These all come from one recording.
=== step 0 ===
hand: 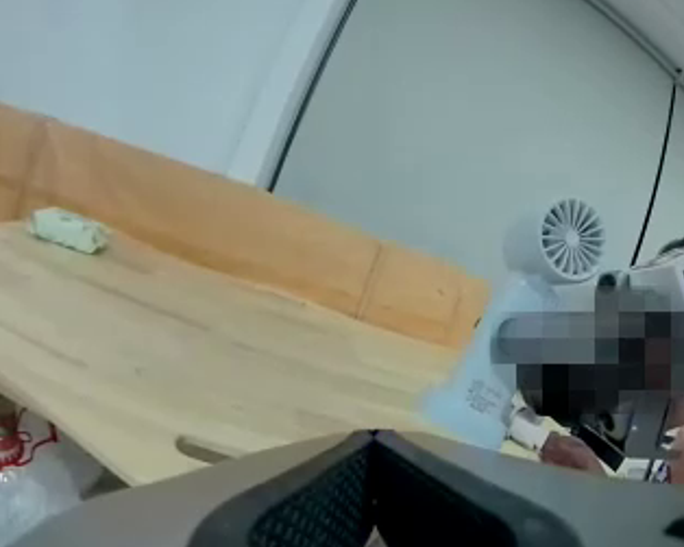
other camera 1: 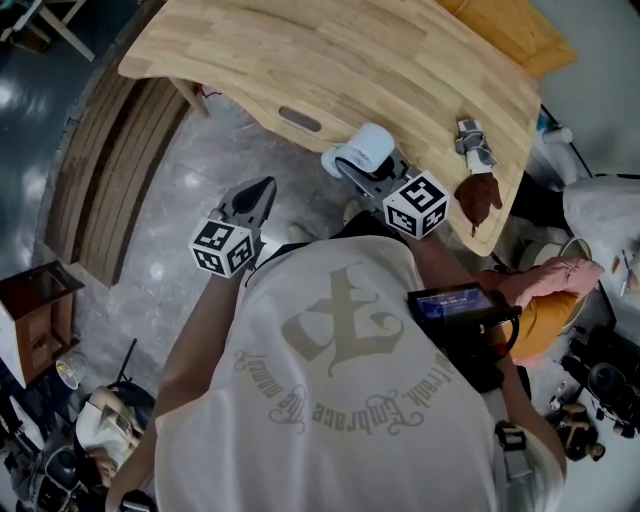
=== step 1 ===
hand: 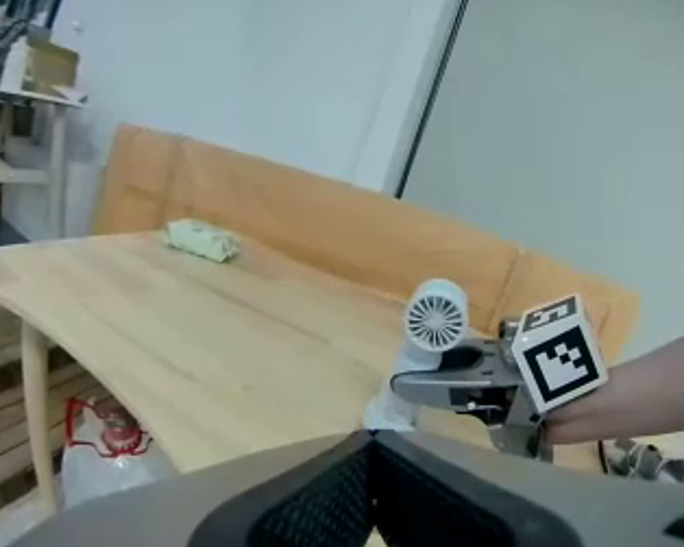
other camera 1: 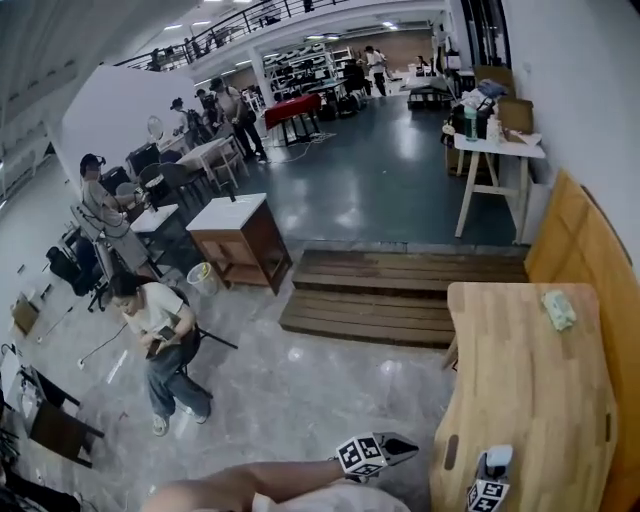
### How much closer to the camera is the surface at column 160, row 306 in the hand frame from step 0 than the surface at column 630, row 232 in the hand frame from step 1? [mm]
335

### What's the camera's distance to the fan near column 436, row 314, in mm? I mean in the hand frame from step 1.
292

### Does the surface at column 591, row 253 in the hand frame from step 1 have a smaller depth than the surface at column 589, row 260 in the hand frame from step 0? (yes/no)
no

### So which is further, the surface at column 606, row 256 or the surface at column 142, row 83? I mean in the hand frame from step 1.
surface at column 142, row 83

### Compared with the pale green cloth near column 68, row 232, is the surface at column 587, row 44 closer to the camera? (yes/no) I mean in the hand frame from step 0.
no

